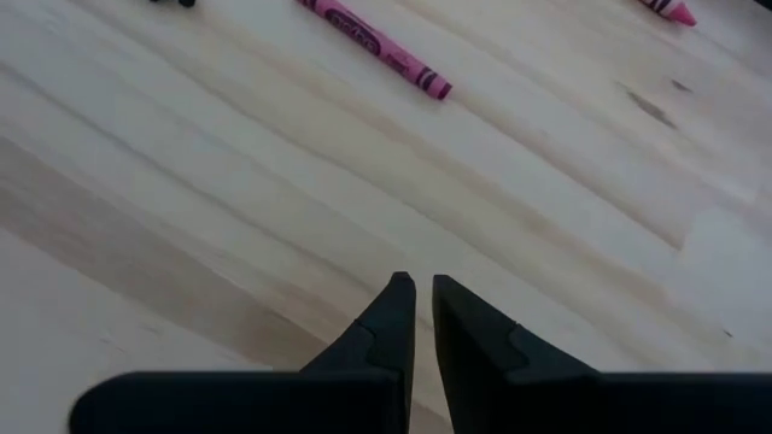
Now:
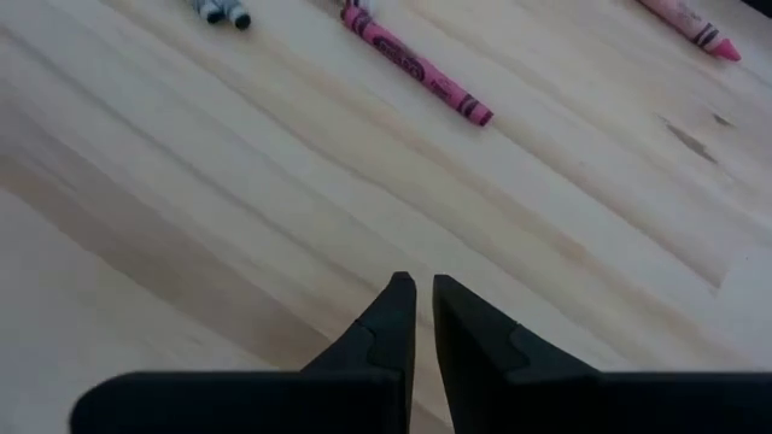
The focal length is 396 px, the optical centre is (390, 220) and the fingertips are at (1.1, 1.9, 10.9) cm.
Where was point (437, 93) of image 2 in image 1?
[394, 67]
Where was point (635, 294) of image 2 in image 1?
[603, 264]
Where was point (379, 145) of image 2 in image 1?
[338, 123]
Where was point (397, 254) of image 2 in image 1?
[370, 239]
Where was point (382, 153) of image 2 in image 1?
[343, 132]
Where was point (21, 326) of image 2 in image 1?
out of view
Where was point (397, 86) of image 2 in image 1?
[353, 61]
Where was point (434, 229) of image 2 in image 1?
[404, 210]
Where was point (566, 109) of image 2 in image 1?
[525, 78]
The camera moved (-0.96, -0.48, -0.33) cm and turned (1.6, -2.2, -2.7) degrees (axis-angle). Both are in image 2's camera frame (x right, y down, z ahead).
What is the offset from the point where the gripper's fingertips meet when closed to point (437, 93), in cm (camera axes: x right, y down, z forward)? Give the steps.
In image 1: (394, 67)
Lens distortion: small
Corrected for the turn = (394, 67) rotated by (-1.6, 2.2, 2.7) degrees = (416, 80)
Shift in x = 416 − 437 = -21 px
Pixels from centre = 416 − 390 = 26 px
Depth = (focal length × move right − pixels from centre × move ahead) ÷ shift = (396 × (-0.96) − 26 × (-0.33)) ÷ (-21) = (-380.16 − (-8.58)) ÷ (-21) = -371.58 ÷ (-21) = 17.7 cm
Right of the camera = (x − centre x) × depth ÷ focal length = (437 − 390) × 17.7 ÷ 396 = 2.1 cm
Down from the camera = (y − centre y) × depth ÷ focal length = (93 − 220) × 17.7 ÷ 396 = -5.7 cm
From the fingertips = (right, down, depth) − fingertips = (2.1, -5.7, 17.7) − (1.1, 1.9, 10.9) = (1.0, -7.6, 6.8) cm
Between the fingers? no
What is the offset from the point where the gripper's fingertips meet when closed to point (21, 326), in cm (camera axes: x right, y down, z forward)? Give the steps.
In image 1: out of view, so can't triangulate
Depth by eye ≈ 15.1 cm
Right of the camera ≈ -14.3 cm
Down from the camera ≈ 4.1 cm
From the fingertips = (right, down, depth) − fingertips = (-14.3, 4.1, 15.1) − (1.1, 1.9, 10.9) = (-15.4, 2.2, 4.2) cm
Between the fingers? no
